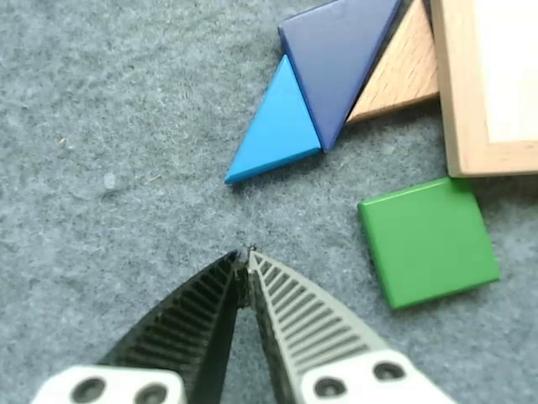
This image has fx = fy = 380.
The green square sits 0.118 m from the camera.
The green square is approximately 0.035 m in width.
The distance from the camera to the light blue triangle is 0.126 m.
